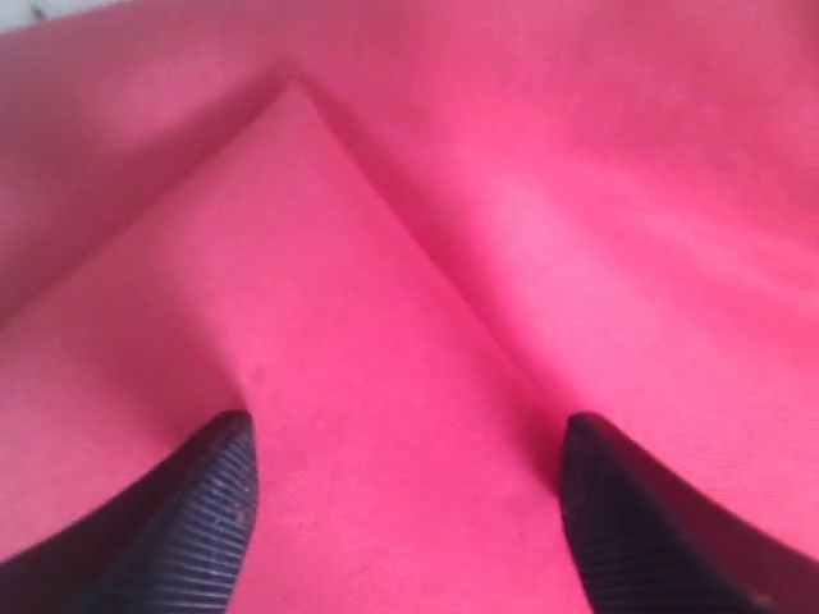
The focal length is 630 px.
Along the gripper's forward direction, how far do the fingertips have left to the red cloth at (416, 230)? 3.1 centimeters
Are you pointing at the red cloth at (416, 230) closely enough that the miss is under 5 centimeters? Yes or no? yes
